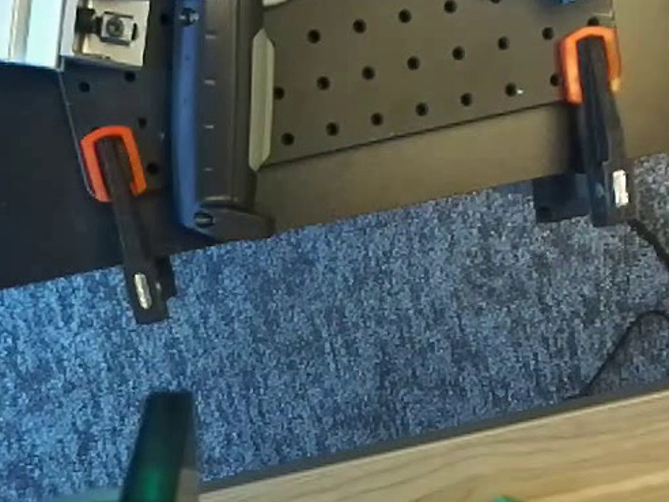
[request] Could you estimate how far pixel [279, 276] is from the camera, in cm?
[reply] 133.3 cm.
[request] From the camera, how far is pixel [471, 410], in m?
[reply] The depth is 1.373 m.
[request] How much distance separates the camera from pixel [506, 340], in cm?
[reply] That's 136.4 cm.
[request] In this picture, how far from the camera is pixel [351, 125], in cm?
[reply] 55.7 cm from the camera.
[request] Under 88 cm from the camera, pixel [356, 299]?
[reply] No.
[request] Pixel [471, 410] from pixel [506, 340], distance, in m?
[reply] Straight line: 0.108 m.
